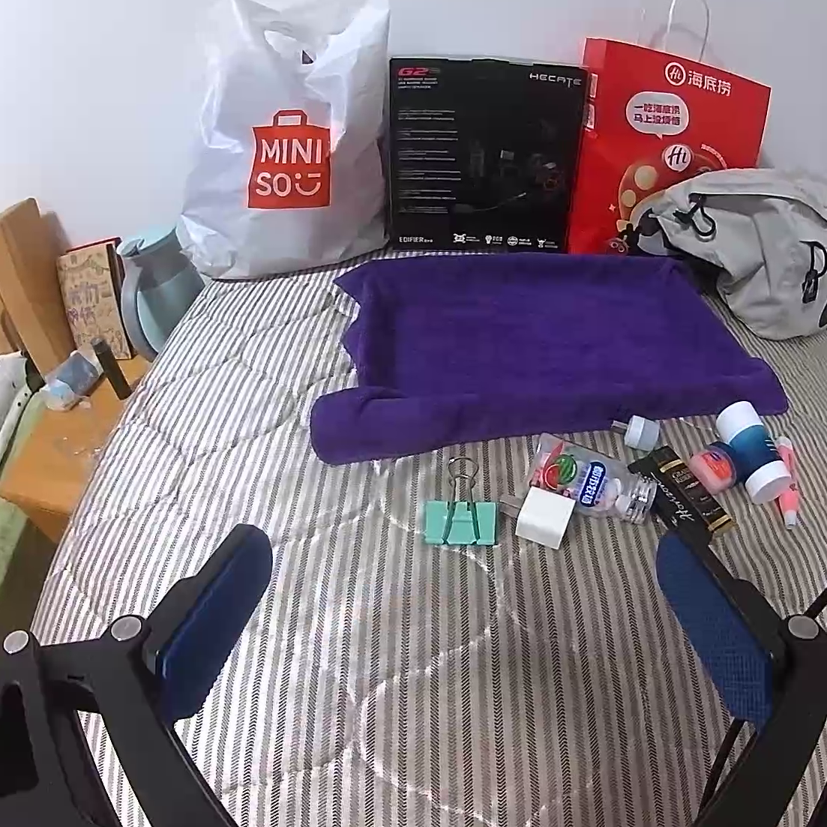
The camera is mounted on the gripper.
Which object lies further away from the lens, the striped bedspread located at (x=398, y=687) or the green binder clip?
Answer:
the green binder clip
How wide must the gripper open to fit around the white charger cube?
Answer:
0.029 meters
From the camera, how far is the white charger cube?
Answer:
0.254 meters
